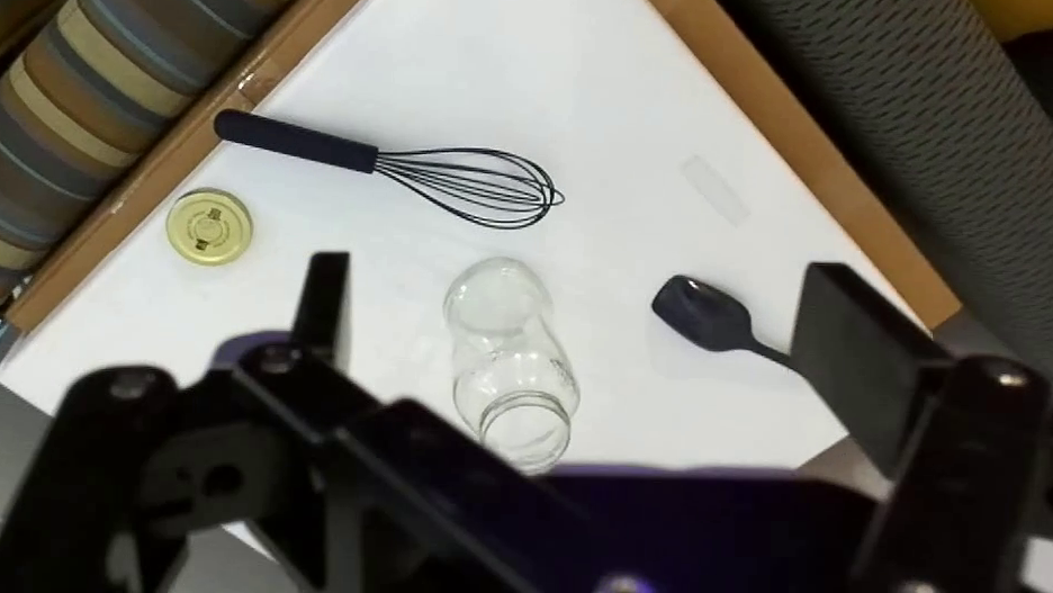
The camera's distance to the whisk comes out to 61.7 cm.
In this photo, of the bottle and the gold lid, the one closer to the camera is the bottle.
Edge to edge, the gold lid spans 7.0 cm.
